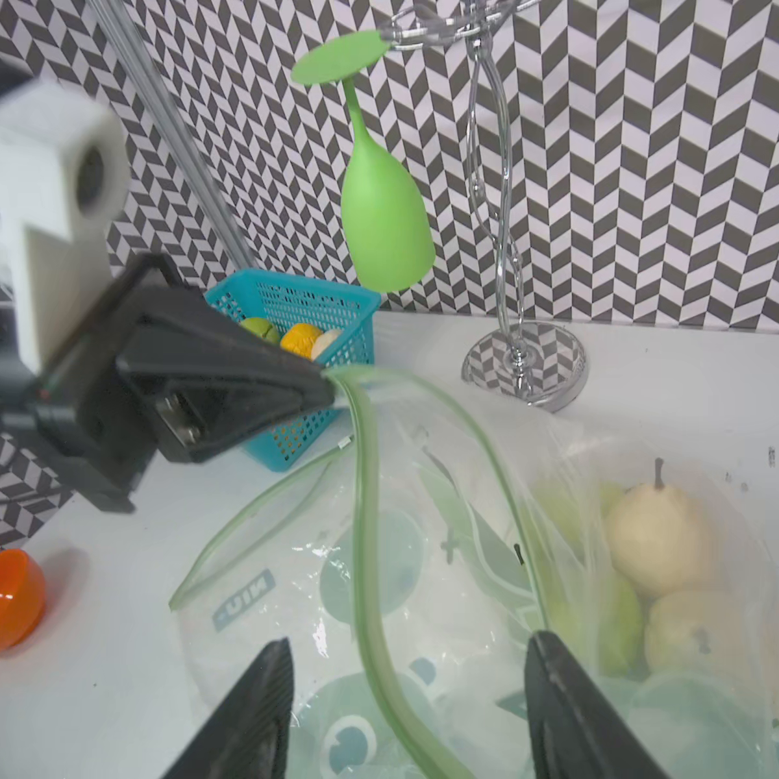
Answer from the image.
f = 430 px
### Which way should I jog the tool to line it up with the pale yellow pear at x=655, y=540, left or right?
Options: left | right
right

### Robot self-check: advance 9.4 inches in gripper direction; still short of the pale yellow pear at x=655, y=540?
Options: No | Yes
No

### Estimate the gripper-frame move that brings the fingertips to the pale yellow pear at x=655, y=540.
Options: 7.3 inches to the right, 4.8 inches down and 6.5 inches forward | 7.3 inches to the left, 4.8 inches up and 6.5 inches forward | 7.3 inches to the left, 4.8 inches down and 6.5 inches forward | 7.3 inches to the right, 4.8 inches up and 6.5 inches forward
7.3 inches to the right, 4.8 inches down and 6.5 inches forward

